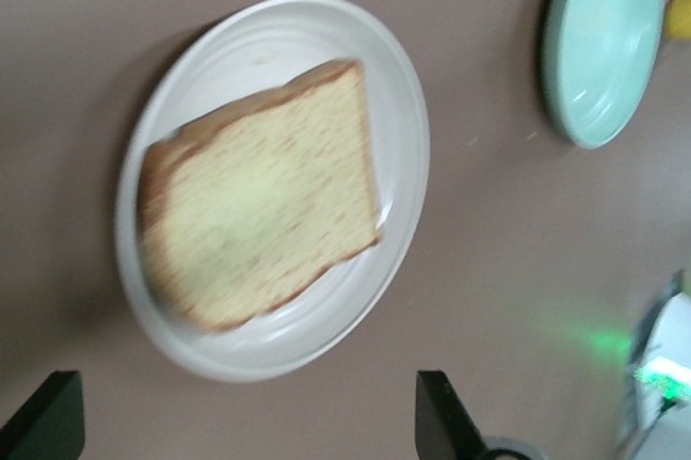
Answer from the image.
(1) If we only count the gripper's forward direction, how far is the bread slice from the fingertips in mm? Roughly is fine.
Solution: Approximately 134 millimetres
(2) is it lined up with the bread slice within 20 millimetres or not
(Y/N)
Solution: N
